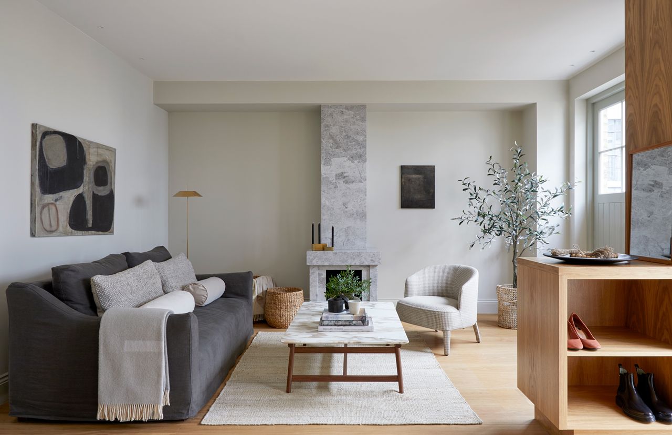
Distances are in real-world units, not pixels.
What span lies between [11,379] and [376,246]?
388 cm

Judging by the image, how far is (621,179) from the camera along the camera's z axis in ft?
14.4

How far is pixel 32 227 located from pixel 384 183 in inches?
147

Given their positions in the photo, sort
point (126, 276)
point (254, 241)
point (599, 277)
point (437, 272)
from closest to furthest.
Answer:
point (599, 277)
point (126, 276)
point (437, 272)
point (254, 241)

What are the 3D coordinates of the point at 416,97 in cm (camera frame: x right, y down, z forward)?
(93, -139, 509)

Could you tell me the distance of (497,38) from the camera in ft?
12.7

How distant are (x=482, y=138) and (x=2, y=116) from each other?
15.9 feet

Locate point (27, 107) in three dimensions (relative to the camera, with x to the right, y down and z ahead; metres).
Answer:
(-2.12, -0.75, 3.03)

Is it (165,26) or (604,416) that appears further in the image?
(165,26)

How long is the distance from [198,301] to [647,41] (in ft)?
11.3

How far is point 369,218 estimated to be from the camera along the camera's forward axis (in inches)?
219

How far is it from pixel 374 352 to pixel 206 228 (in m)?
3.32

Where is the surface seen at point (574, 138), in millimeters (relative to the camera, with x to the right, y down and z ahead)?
(2676, -882, 4949)

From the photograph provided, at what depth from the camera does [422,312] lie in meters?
3.95

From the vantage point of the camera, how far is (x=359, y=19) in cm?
348

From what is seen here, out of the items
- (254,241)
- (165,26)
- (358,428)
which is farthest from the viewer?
(254,241)

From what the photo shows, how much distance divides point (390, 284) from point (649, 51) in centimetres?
379

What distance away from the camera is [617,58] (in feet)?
13.6

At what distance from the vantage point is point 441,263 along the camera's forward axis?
5.57 meters

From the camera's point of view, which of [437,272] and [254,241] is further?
[254,241]

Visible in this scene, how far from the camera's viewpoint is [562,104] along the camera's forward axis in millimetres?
5062

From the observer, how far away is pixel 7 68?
2850 millimetres

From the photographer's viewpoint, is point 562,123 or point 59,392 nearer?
point 59,392
